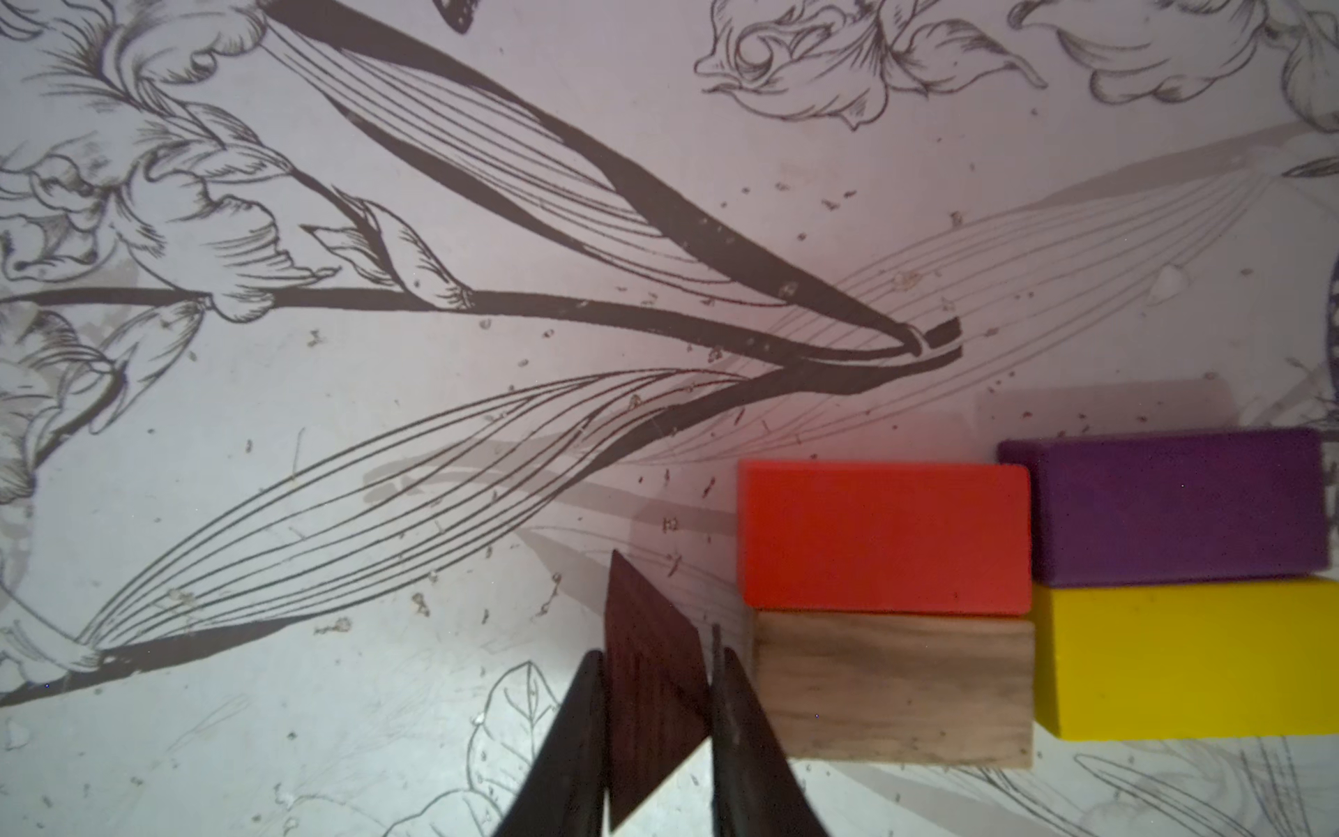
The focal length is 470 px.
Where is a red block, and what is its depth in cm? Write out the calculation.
Pixel: (858, 536)
Endpoints: (738, 534), (1029, 540)
Size in the image = √((1029 - 738)² + (540 - 534)²) = 291 px
True size ≈ 6.2 cm
Depth = focal length × true size / size in the image = 470 × 6.2 / 291 = 10.0 cm
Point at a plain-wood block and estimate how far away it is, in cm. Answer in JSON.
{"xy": [876, 687], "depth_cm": 10.1}
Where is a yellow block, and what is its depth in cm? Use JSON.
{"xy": [1169, 660], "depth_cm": 10.0}
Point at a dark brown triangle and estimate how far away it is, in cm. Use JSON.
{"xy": [653, 649], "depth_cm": 8.7}
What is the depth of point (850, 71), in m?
0.117
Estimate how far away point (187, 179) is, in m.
0.122
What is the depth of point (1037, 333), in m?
0.116
